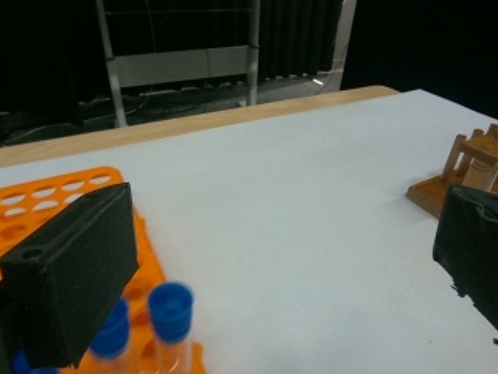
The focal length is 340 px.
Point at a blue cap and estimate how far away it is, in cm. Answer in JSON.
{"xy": [170, 298], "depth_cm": 12.1}
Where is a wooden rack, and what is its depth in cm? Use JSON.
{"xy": [497, 164], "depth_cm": 29.0}
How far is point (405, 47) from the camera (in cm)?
129.7
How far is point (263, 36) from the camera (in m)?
2.271
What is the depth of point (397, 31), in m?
1.310
